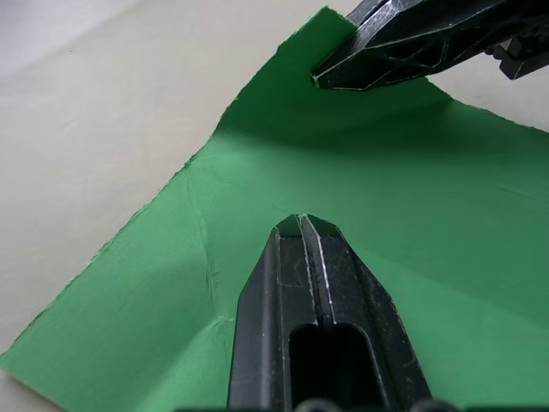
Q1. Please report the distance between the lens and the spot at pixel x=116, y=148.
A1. 0.114 metres

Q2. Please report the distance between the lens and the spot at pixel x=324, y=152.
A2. 0.120 metres

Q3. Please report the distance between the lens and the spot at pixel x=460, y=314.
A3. 0.093 metres

